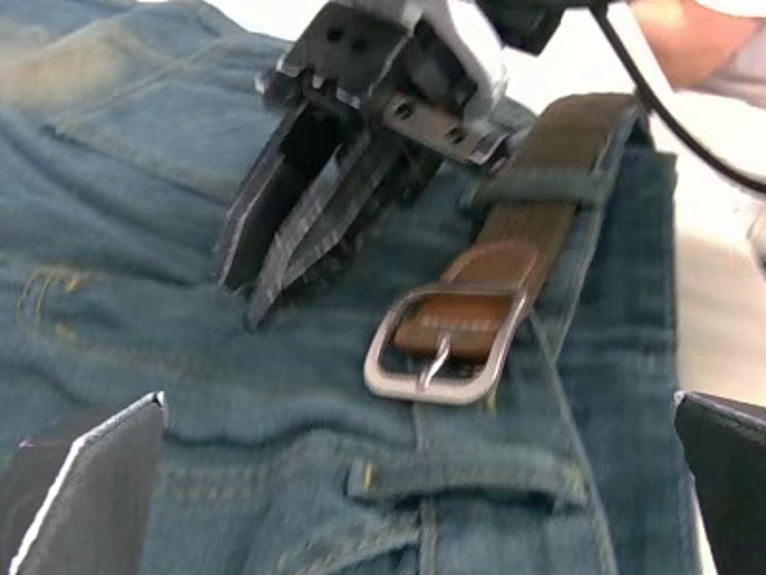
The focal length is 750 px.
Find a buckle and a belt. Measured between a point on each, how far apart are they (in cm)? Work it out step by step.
Buckle: at (428, 386), depth: about 22.1 cm
Belt: at (458, 322), depth: about 23.6 cm
Difference in the image plane: about 2.2 cm
Depth difference = 23.6 - 22.1 = 1.5 cm
Straight-line distance = sqrt(difference in the image plane^2 + depth difference^2) = sqrt(2.2^2 + 1.5^2) = 2.7 cm
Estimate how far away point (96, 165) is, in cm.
29.1
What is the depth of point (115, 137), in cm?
31.0
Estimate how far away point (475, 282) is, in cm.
25.1
